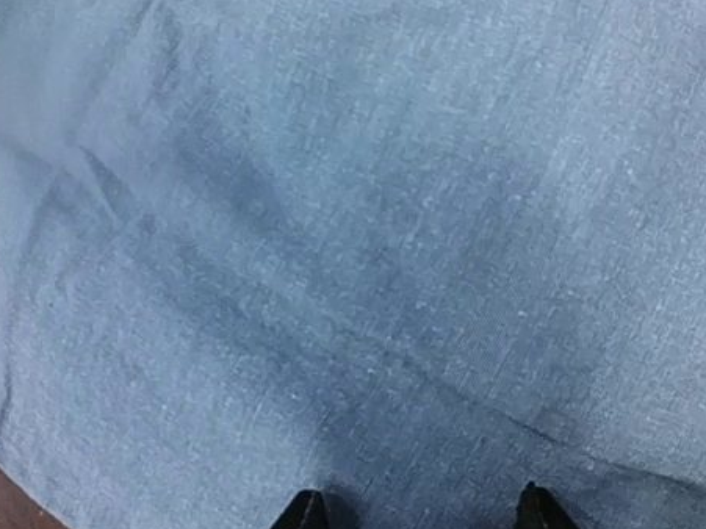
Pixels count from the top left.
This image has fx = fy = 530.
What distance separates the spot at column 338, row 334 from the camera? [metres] 0.098 m
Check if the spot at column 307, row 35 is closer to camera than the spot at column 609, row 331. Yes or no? no
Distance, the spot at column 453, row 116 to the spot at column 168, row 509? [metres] 0.104 m
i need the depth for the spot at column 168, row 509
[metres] 0.108 m
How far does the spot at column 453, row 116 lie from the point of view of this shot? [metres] 0.097 m
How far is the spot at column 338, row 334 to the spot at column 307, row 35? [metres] 0.064 m
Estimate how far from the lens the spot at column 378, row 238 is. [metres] 0.098 m
